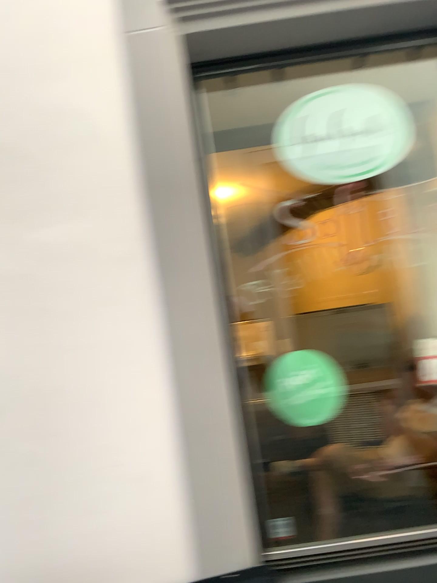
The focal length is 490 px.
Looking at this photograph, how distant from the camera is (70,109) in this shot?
156 cm

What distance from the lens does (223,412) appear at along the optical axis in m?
1.51

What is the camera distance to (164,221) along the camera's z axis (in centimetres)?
150

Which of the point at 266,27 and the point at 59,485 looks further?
the point at 266,27

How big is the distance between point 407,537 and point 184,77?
1781 mm

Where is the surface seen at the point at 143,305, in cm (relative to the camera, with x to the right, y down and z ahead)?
(-23, 6, 151)

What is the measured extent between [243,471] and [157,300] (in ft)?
2.38

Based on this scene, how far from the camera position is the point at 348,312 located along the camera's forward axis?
3.71 meters

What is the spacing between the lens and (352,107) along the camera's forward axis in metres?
1.84

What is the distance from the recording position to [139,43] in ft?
5.06

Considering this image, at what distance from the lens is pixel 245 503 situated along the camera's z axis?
5.45 ft

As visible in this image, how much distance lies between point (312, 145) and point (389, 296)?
2761 mm

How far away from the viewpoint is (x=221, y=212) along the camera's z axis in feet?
15.3

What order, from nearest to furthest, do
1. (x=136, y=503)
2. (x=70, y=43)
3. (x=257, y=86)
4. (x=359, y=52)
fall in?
(x=136, y=503) < (x=70, y=43) < (x=359, y=52) < (x=257, y=86)

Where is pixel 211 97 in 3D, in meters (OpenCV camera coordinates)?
(-0.03, -0.88, 2.29)

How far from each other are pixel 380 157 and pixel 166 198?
0.87m

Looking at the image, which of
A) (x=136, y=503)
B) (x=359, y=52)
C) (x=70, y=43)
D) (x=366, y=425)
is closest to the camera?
(x=136, y=503)

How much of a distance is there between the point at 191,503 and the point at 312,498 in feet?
7.81

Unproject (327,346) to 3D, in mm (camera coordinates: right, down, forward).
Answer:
(851, 471, 3744)

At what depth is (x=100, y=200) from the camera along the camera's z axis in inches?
60.4

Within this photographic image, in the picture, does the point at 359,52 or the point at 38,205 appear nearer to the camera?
the point at 38,205

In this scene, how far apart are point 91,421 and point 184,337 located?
39cm
